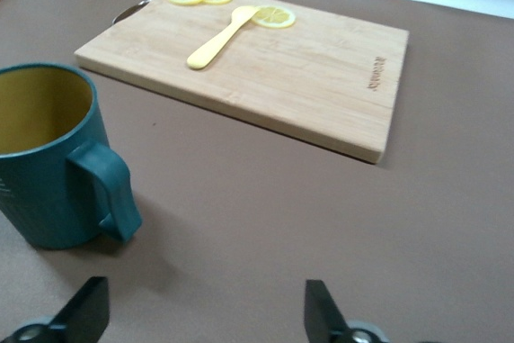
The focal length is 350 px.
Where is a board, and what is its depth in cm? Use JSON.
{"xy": [316, 74], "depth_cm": 36.5}
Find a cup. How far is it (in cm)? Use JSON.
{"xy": [29, 164], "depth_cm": 17.3}
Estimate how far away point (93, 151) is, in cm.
18.6
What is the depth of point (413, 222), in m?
0.267
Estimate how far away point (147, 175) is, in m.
0.286
